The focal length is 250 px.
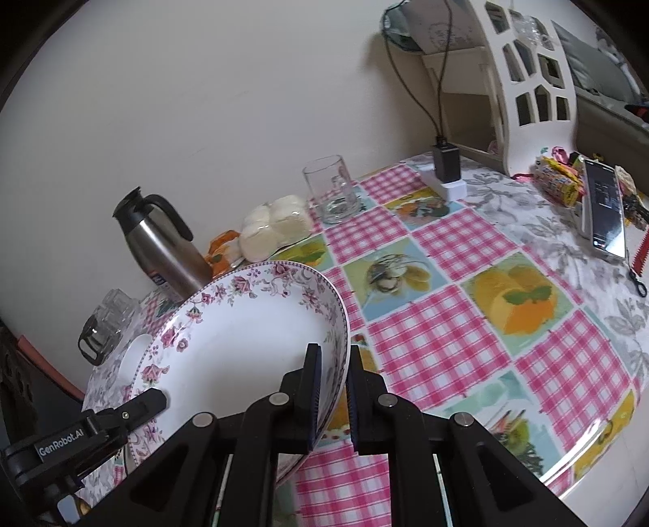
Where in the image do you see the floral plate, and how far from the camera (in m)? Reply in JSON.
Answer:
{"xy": [243, 337], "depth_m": 0.182}

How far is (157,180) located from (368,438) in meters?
0.696

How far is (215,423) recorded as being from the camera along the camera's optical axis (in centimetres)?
6.4

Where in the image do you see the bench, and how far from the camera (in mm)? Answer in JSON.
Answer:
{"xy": [466, 324], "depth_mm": 240}

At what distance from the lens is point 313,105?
0.482 metres

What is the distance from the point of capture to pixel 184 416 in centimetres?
14.4

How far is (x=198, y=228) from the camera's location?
0.596 m

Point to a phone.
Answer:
(604,207)

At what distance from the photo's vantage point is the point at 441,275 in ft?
0.976

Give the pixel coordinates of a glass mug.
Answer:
(330, 191)

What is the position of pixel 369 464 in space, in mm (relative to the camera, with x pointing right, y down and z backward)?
(37, 163, -183)

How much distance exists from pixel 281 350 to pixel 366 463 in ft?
0.455

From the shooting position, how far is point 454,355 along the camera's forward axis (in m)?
0.224

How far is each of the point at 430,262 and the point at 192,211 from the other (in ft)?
1.900

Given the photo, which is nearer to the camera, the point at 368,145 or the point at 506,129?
the point at 506,129

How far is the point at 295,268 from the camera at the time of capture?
6.86 inches

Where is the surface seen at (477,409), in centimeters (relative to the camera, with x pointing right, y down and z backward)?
(13.6, 11.3, -17.8)

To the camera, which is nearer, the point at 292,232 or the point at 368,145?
the point at 292,232

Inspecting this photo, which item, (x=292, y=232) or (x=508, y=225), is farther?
(x=292, y=232)

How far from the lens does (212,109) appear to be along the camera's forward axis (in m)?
0.429

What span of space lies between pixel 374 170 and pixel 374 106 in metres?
0.181
